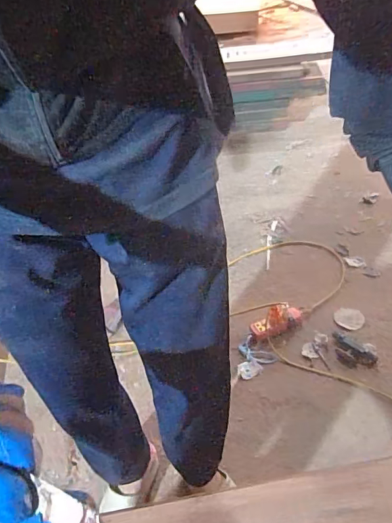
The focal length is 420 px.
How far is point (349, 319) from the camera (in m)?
1.266
